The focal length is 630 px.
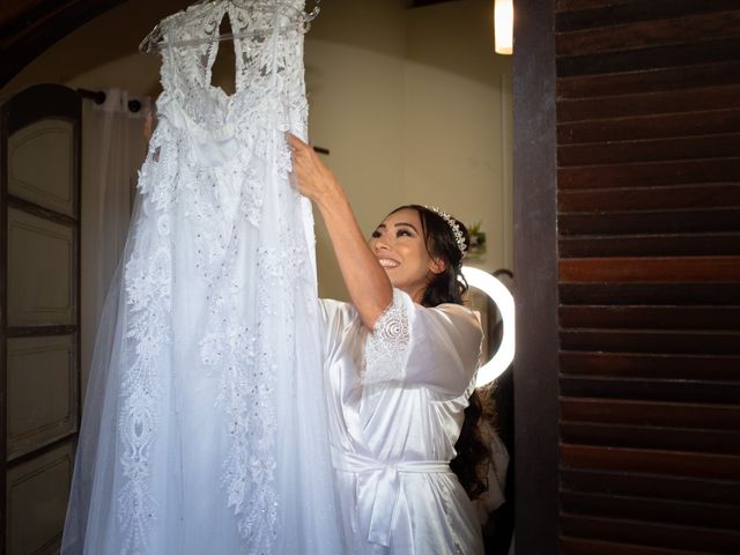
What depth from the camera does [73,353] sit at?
9.02 feet

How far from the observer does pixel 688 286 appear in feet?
3.68

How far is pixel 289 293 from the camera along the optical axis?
4.37 ft

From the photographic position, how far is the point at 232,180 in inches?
54.8

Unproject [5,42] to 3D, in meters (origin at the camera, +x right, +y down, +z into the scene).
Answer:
(-0.96, -0.62, 1.67)

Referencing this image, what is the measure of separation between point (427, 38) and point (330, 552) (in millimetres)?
3507

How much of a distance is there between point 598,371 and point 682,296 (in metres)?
0.20

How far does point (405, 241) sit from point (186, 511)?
40.1 inches

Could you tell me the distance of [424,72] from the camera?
4070mm

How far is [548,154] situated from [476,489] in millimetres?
1474

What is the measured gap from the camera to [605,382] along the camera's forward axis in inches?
45.7

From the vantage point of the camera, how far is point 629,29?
1.18 m

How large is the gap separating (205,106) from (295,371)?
655mm

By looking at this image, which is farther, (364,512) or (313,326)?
(364,512)

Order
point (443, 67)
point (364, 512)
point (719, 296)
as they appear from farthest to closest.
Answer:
point (443, 67) → point (364, 512) → point (719, 296)

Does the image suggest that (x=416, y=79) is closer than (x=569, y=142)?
No

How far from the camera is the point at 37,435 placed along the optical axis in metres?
2.51

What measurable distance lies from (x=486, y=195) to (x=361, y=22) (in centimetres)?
129

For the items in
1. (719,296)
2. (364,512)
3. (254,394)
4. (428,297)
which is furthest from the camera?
(428,297)

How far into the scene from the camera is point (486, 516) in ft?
8.40

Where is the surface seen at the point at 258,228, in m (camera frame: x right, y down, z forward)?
(-0.24, -0.11, 1.36)

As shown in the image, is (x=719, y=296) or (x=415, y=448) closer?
(x=719, y=296)

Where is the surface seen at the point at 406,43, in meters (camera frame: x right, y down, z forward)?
(0.24, -1.53, 4.13)
